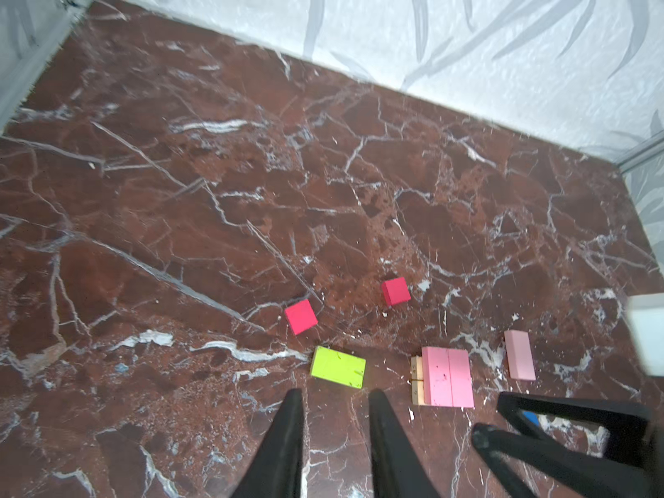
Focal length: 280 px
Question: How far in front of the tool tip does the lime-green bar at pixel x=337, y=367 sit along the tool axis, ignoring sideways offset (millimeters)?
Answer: Looks like 167 mm.

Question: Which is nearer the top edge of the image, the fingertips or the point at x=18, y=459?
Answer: The fingertips are closer to the top edge than the point at x=18, y=459.

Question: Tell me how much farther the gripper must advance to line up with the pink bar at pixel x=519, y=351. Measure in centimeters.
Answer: 22.7 cm more.

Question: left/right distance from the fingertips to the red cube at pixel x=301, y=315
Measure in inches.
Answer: Just about 1.6 in to the left.

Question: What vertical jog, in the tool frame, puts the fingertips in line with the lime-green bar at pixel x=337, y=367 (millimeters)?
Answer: Go 169 mm down.

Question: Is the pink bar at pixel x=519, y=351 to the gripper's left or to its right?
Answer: Right, as far as I can tell.

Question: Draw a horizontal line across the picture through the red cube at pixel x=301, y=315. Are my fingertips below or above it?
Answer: The fingertips appear below the red cube at pixel x=301, y=315 in the picture.

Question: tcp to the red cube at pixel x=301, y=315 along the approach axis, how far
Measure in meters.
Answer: 0.200 m along the approach axis.

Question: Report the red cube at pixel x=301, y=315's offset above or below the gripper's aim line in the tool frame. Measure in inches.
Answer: It's 5.0 in down in the gripper's frame.

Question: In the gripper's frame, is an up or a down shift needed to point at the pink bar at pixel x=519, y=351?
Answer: Go down.

